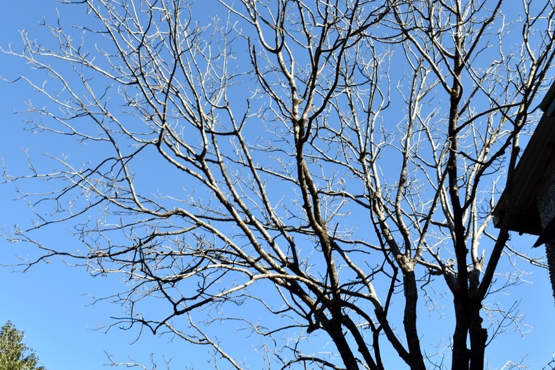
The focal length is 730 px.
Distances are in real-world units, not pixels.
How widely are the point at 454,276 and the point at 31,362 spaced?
18.5 m

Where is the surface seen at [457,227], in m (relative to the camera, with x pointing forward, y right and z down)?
(7.37, 1.83, 0.43)

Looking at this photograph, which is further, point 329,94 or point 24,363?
point 24,363

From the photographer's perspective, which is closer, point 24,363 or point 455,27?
point 455,27

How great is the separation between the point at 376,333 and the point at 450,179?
6.20 ft

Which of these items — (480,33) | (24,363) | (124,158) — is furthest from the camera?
(24,363)

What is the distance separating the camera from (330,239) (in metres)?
9.01

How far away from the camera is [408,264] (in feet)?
30.7

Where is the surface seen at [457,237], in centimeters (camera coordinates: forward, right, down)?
(742, 184, 54)

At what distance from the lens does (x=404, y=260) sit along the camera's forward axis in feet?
30.7

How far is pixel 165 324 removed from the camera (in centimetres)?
895

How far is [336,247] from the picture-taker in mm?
9238

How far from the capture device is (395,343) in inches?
341

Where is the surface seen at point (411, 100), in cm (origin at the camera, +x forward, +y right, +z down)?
(1050, 194, -122)

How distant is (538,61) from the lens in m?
7.97

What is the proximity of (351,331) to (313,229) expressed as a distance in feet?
4.24

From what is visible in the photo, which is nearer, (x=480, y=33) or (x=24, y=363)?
(x=480, y=33)

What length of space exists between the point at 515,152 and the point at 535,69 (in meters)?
1.40

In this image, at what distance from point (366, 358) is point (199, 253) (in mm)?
2348

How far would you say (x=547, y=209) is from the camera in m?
12.3

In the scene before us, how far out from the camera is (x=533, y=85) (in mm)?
7746

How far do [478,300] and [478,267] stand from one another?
5.43ft

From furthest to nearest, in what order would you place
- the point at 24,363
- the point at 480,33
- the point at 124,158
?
the point at 24,363 > the point at 124,158 > the point at 480,33
